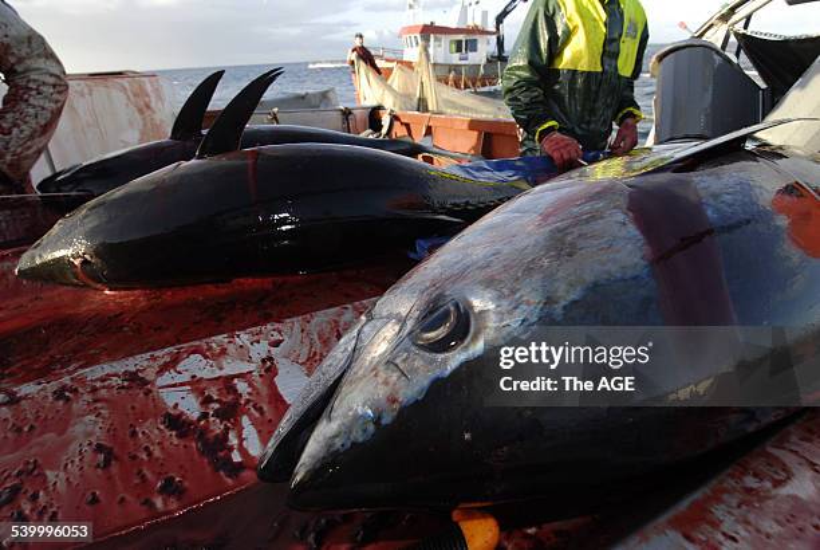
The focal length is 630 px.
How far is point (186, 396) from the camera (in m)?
1.551
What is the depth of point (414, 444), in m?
1.282
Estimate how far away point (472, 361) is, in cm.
129.2
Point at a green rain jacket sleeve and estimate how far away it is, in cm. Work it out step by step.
Location: (630, 89)
Endpoints: (619, 124), (646, 26)
Size in the image = √((646 − 619)² + (124 − 26)²) = 102 px
Actual size ≈ 40.8 cm
Depth = focal length × actual size ÷ size in the image = 630 × 40.8 ÷ 102 = 252.0 cm
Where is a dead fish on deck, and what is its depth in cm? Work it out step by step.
Location: (259, 213)
Endpoints: (22, 258), (524, 181)
Size in the image = √((524 − 22)² + (258 − 181)²) = 508 px
Actual size ≈ 153.5 cm
Depth = focal length × actual size ÷ size in the image = 630 × 153.5 ÷ 508 = 190.4 cm
